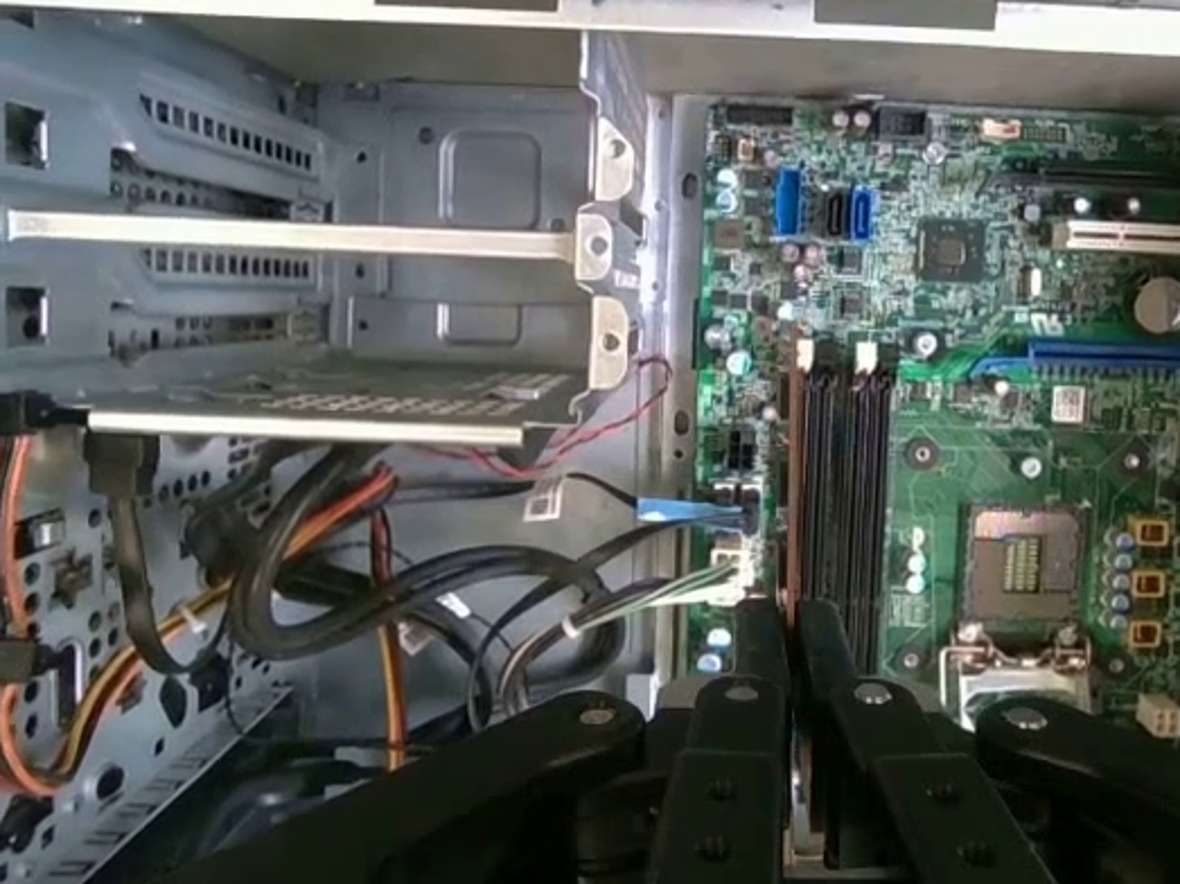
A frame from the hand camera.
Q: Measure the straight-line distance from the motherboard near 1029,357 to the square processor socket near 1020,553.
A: 0.070 meters
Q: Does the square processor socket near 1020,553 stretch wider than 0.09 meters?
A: no
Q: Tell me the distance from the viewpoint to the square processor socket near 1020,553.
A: 0.317 meters
